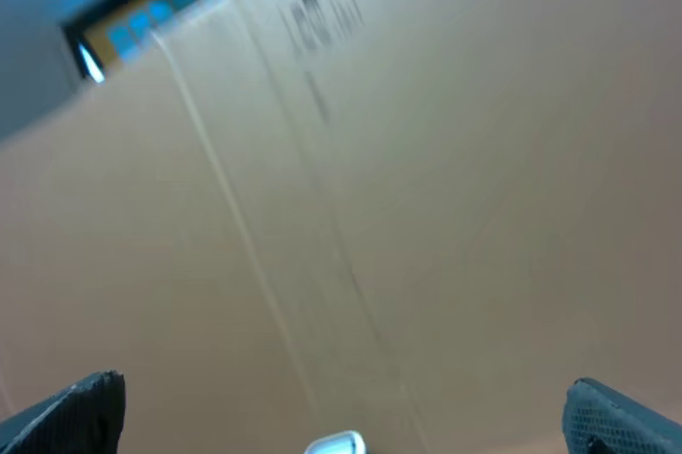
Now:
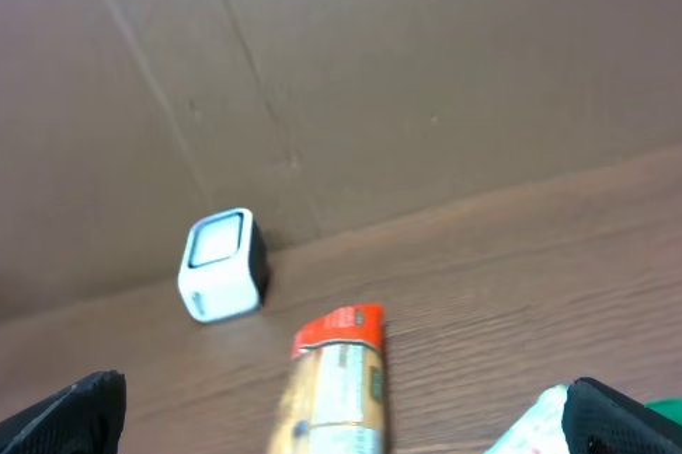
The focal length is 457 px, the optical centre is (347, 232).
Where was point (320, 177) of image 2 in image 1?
[426, 400]
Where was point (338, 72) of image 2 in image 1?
[439, 305]
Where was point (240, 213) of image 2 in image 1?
[352, 438]
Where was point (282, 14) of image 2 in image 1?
[389, 261]
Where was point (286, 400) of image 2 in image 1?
out of view
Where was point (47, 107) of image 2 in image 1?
[191, 336]
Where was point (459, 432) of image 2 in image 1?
out of view
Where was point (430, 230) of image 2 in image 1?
out of view
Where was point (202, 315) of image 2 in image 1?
out of view
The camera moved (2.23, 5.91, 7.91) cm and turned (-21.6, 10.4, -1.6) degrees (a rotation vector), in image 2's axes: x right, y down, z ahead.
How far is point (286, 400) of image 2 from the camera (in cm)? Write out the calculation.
Same point in image 1: out of view, so can't triangulate
Estimated depth ~ 33.4 cm
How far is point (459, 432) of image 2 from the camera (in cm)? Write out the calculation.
Same point in image 1: out of view, so can't triangulate
Estimated depth ~ 29.8 cm
